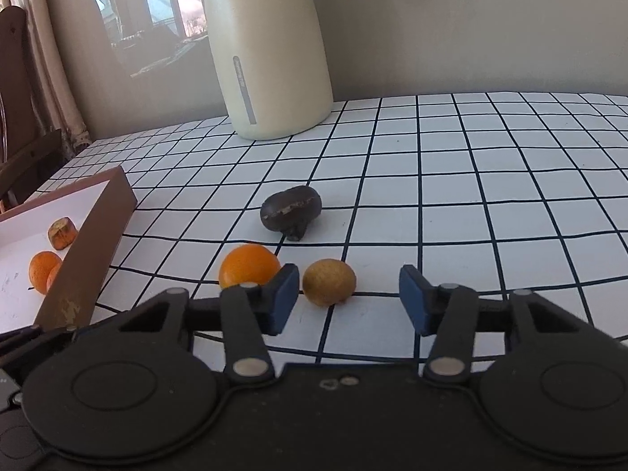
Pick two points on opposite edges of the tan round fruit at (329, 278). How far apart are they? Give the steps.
True size ≈ 2.6 cm
Edges: (329, 258), (329, 307)
Apparent size = 307 − 258 = 49 px
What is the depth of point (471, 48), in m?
0.390
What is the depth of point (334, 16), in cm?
40.0
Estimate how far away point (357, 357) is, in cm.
14.4
